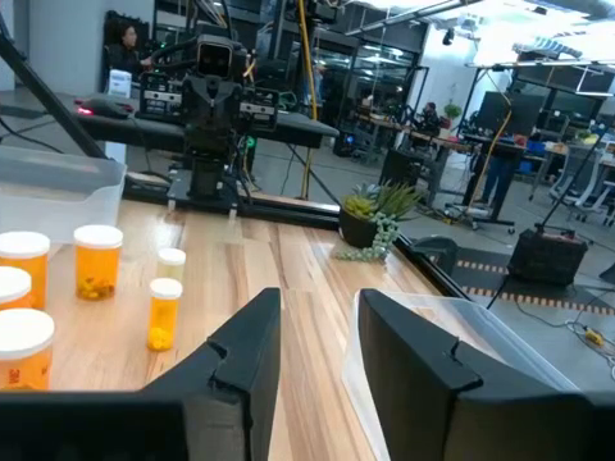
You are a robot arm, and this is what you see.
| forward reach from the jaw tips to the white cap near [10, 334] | 12 centimeters |
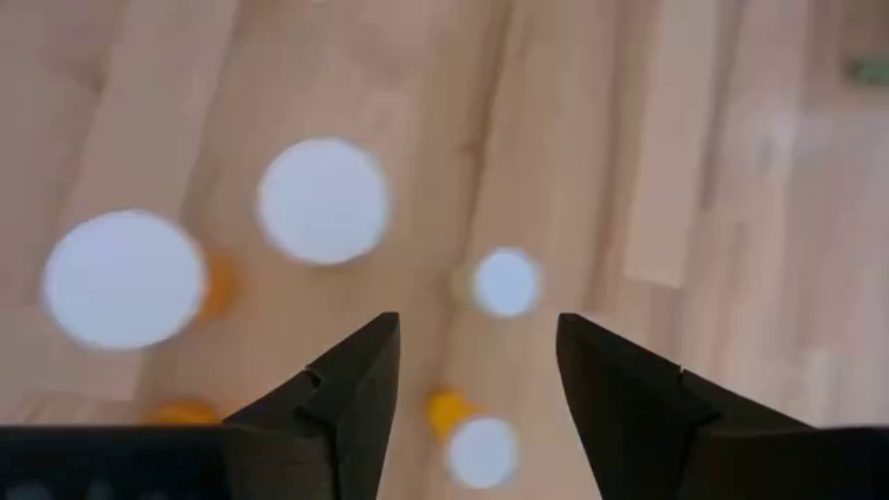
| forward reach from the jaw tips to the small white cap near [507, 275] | 7 centimeters |
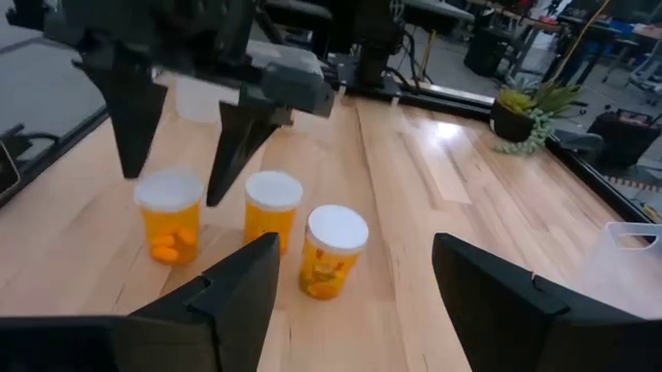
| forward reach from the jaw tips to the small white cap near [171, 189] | 13 centimeters |
